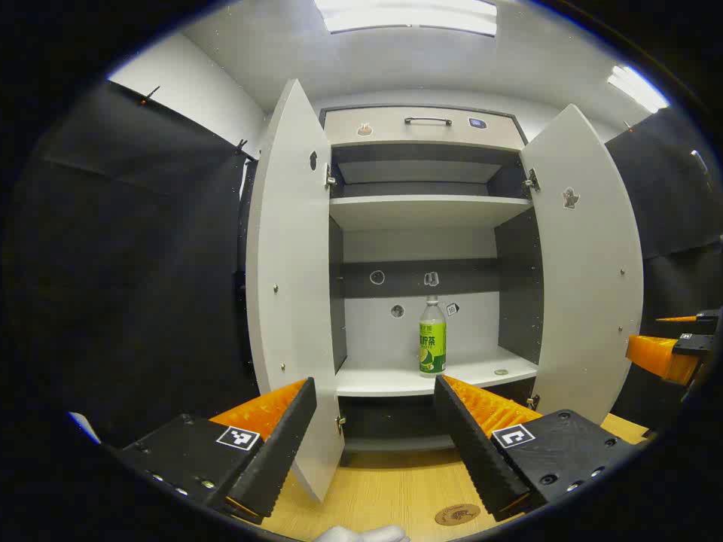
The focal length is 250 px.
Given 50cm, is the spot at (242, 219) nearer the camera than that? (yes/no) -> No.
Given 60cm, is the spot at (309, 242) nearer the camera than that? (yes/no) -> Yes.
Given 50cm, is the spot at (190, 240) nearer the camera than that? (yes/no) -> No.
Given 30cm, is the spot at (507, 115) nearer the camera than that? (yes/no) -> No.
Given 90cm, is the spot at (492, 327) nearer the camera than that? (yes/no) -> Yes.
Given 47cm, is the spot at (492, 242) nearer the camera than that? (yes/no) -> No.
